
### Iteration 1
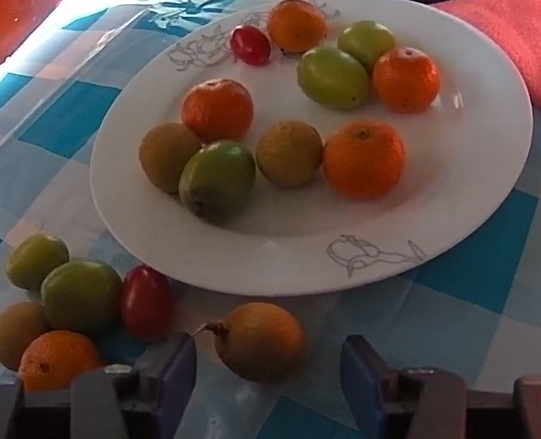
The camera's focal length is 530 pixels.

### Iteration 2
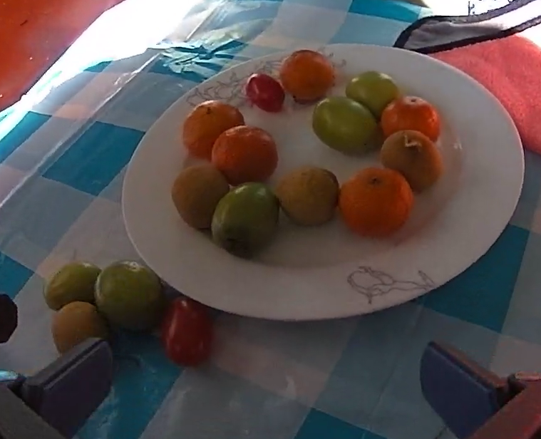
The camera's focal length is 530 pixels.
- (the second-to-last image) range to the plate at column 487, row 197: 18.2cm
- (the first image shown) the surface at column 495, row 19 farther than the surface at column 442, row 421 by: 17.6cm
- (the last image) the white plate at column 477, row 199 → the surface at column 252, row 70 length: 17.0cm
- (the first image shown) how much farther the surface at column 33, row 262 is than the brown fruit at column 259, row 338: 4.9cm
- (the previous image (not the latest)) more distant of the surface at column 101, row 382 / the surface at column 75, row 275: The surface at column 75, row 275
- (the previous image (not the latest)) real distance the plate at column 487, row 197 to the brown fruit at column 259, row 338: 9.6cm
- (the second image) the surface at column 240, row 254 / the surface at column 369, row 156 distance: 8.5cm
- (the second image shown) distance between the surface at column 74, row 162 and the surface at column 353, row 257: 19.5cm
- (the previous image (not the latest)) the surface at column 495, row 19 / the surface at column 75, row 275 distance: 24.0cm
